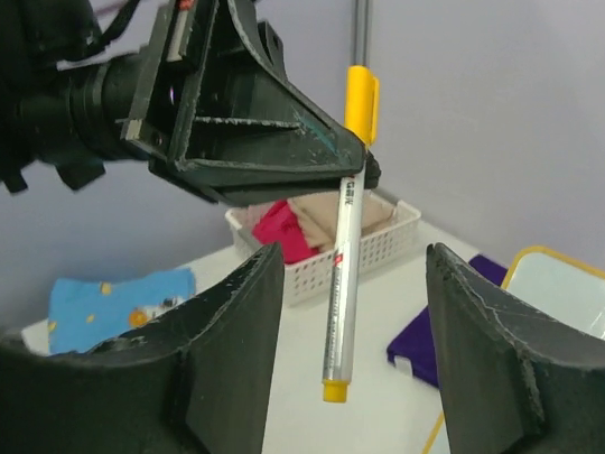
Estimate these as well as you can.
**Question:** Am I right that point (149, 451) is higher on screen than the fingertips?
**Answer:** no

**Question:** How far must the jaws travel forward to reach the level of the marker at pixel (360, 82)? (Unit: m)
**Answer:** 0.094 m

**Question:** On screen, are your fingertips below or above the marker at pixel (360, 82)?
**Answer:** below

